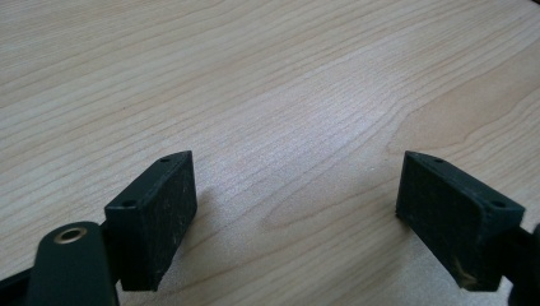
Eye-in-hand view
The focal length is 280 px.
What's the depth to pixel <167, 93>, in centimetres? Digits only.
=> 13.0
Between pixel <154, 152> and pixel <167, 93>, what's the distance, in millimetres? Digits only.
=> 31
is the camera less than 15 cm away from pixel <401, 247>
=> yes
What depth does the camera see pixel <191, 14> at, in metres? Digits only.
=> 0.158
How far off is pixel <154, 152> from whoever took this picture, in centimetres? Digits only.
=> 11.5
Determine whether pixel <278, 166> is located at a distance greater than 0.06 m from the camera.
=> yes
